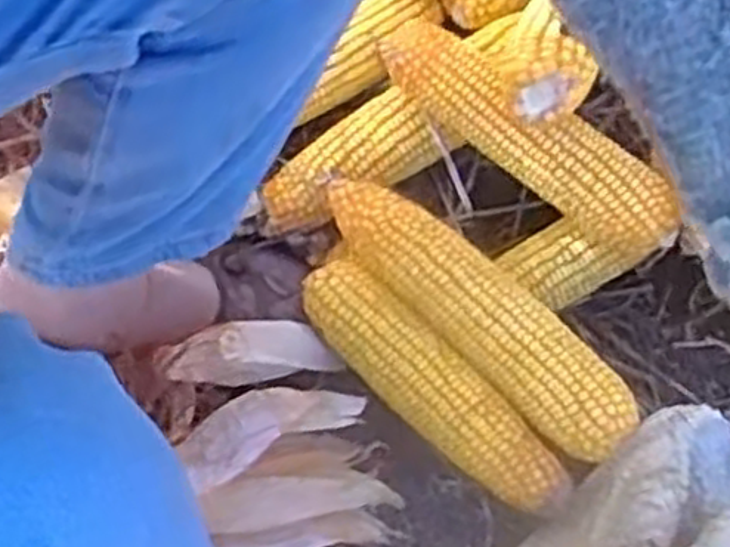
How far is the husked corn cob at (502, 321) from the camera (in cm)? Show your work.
Edges: (338, 181), (619, 446)
Actual size ~ 24.6 cm
Size in pixels = sqrt((619 - 338)**2 + (446 - 181)**2) = 386 px
Focal length ~ 1030 px
Distance from the camera = focal length * actual size / size in pixels = 1030 * 24.6 / 386 = 65.6 cm
